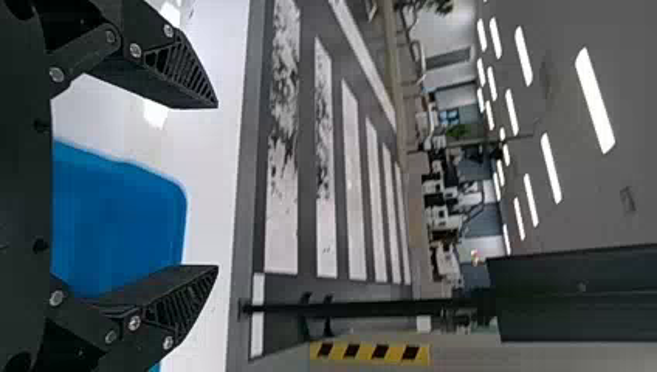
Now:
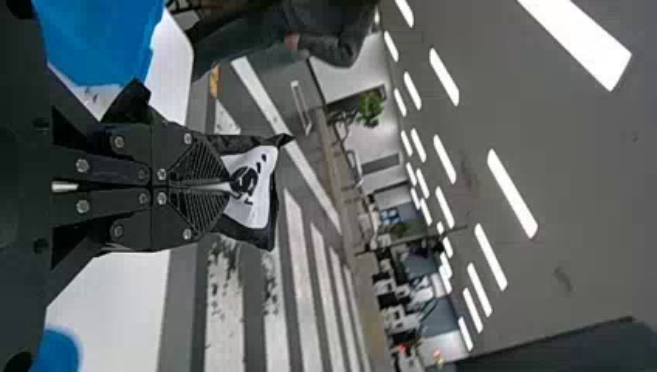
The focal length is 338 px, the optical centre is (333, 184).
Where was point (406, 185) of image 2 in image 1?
[473, 84]
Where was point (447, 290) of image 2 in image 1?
[497, 197]
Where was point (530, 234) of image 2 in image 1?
[605, 149]
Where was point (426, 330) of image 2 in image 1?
[468, 232]
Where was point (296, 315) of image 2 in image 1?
[345, 203]
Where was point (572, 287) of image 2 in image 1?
[635, 209]
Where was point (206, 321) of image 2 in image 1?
[266, 197]
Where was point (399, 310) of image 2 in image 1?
[443, 210]
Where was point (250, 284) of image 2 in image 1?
[305, 170]
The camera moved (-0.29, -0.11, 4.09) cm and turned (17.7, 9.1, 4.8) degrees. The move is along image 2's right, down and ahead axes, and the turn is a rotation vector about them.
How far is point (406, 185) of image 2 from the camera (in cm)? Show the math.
In image 1: (473, 84)
Lens distortion: small
With the camera's turn undone = (473, 84) rotated by (-17.7, -9.1, -4.8) degrees = (405, 185)
Disparity in x = 405 - 406 = -1 px, too small to triangulate
Depth ≈ 899.3 cm
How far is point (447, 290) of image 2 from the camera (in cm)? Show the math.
In image 1: (497, 197)
Lens distortion: small
With the camera's turn undone = (497, 197) rotated by (-17.7, -9.1, -4.8) degrees = (446, 290)
Disparity in x = 446 - 447 = -1 px, too small to triangulate
Depth ≈ 794.7 cm
